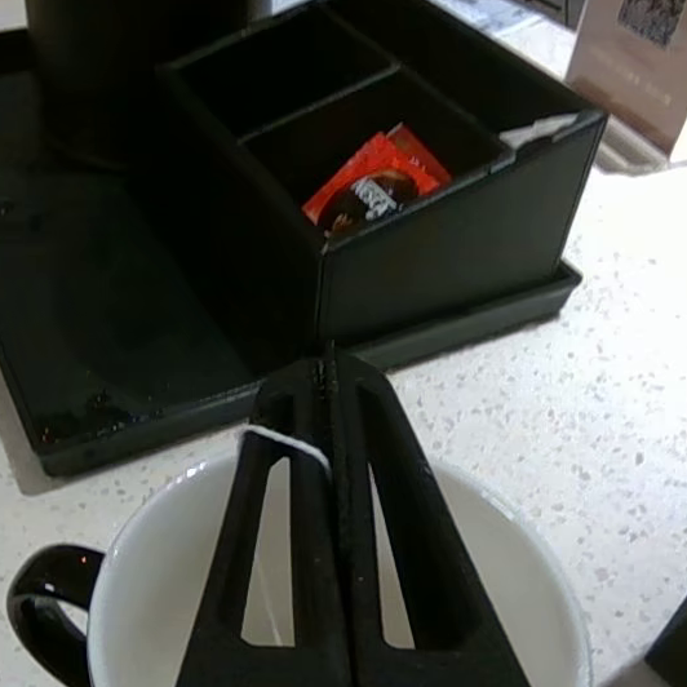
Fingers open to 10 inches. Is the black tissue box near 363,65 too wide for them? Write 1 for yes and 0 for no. 0
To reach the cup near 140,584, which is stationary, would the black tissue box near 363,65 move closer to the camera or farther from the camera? Closer
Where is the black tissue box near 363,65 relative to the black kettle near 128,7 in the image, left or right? Right
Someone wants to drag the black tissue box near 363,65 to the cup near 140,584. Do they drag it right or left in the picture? Left
